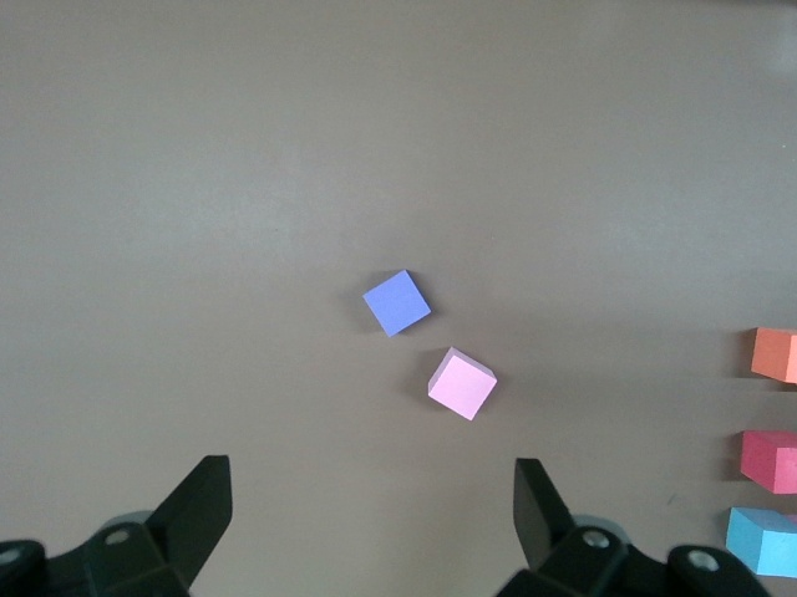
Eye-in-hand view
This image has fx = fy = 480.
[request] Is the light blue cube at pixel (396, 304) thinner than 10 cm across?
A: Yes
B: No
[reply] A
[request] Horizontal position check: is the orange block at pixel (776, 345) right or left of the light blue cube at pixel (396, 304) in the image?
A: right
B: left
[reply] A
